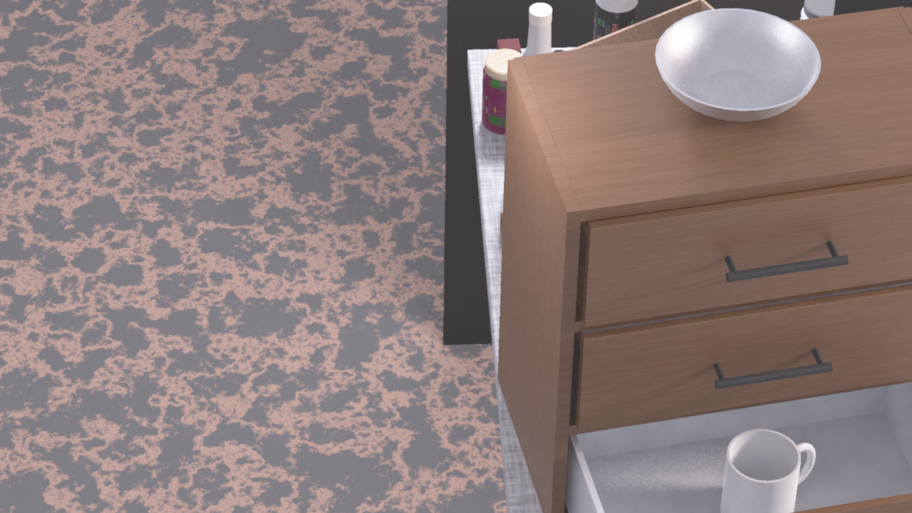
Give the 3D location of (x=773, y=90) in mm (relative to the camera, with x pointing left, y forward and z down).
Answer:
(-361, 3138, -189)

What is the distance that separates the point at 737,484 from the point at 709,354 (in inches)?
7.42

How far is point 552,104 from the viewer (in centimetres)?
312.3

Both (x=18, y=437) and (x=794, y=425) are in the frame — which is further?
(x=18, y=437)

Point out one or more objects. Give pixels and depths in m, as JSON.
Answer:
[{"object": "bowl", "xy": [737, 63], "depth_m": 3.173}]

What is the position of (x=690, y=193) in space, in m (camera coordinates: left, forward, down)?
(-0.256, 3.011, -0.069)

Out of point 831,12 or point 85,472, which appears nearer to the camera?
point 831,12

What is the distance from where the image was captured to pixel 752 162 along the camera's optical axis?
10.010 ft

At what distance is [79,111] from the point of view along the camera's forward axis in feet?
17.649

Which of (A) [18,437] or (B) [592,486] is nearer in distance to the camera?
(B) [592,486]

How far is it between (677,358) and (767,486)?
20.8cm

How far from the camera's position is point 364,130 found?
17.547ft

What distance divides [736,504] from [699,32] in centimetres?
56.7

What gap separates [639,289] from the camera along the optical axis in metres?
3.072

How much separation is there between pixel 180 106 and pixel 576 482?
90.79 inches

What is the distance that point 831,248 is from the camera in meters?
3.080

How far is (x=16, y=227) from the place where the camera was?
512.6cm

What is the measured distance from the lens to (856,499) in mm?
3355
